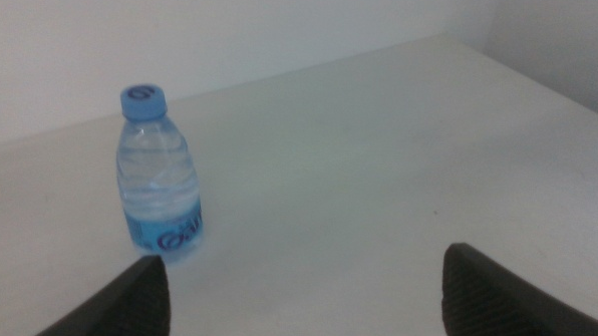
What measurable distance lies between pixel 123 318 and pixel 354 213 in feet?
1.421

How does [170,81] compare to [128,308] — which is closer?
[128,308]

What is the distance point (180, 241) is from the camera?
1.335 ft

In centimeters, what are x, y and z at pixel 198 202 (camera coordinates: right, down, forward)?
(-9.0, 3.1, 40.7)

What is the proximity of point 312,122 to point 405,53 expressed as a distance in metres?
0.313

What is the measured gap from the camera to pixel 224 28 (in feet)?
2.019

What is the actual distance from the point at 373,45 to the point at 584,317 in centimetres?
75.0

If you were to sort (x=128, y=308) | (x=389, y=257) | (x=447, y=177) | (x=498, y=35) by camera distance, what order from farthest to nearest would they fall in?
(x=498, y=35), (x=447, y=177), (x=389, y=257), (x=128, y=308)

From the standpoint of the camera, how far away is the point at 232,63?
653 mm

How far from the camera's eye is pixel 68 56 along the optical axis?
529 millimetres

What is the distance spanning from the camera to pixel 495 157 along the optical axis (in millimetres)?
602

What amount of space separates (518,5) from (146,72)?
0.699m

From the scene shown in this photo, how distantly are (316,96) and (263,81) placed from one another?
0.288 ft

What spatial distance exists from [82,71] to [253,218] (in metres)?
0.274

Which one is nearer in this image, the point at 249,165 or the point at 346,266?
the point at 346,266

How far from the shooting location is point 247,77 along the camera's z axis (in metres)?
0.681

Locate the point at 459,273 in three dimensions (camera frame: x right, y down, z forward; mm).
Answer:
(38, 25, 108)

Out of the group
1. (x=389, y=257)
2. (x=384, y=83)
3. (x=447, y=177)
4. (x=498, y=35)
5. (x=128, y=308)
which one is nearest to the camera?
(x=128, y=308)

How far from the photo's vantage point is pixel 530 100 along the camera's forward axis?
2.393 ft

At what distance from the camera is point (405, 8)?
785 mm

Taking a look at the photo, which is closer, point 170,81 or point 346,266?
point 346,266

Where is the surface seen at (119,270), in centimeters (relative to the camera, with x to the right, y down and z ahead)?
(-16.5, 9.4, 41.9)

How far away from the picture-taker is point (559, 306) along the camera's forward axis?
0.281 ft
